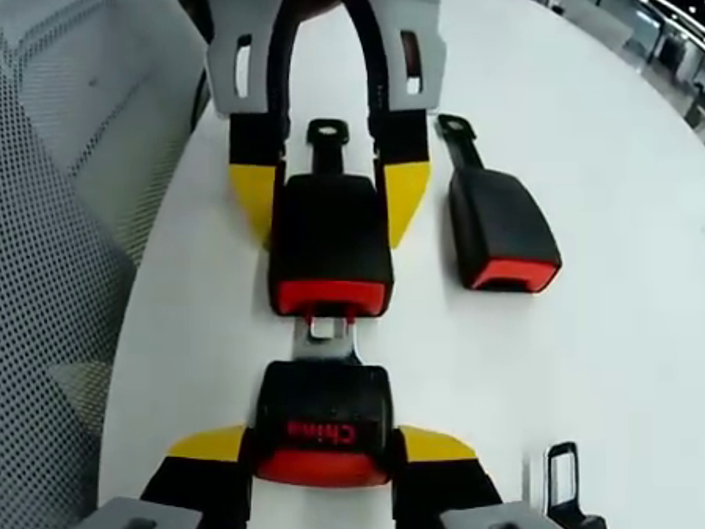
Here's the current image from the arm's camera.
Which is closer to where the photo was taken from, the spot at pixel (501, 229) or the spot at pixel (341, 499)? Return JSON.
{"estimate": "spot at pixel (341, 499)"}
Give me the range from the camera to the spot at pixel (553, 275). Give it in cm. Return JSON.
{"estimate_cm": 15.7}
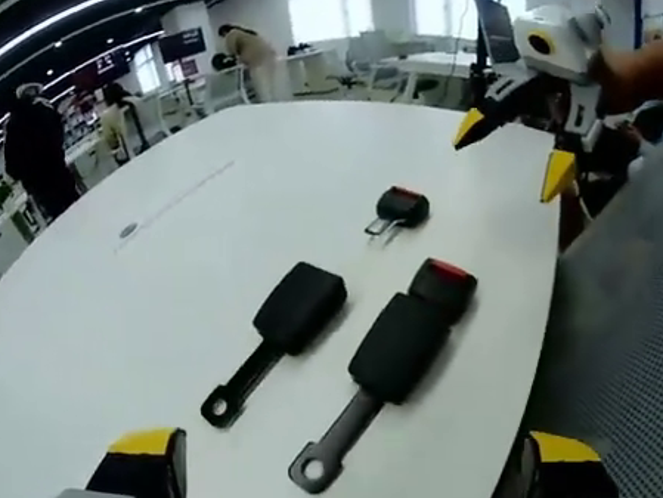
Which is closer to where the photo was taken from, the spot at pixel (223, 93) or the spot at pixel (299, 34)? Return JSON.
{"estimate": "spot at pixel (223, 93)"}
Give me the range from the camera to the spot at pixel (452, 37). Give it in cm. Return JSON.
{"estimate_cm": 322.6}
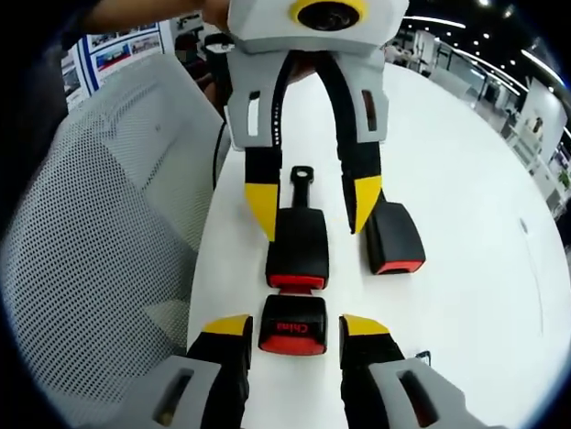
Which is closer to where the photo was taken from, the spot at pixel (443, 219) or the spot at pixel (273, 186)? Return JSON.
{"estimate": "spot at pixel (273, 186)"}
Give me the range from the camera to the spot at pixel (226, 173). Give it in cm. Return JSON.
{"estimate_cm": 26.2}
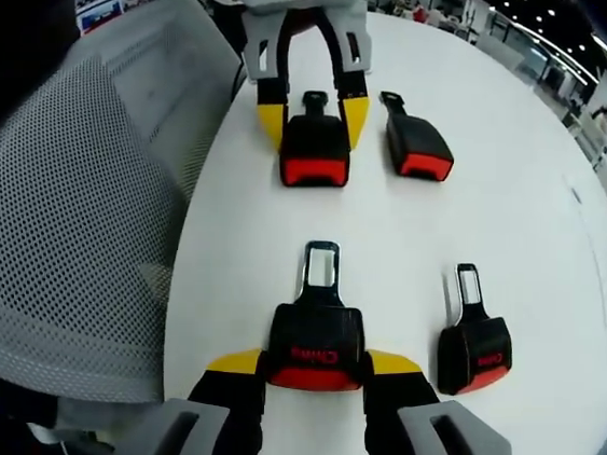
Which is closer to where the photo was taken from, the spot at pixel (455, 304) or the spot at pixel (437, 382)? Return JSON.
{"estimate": "spot at pixel (437, 382)"}
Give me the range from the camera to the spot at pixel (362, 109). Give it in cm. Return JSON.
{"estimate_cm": 17.1}
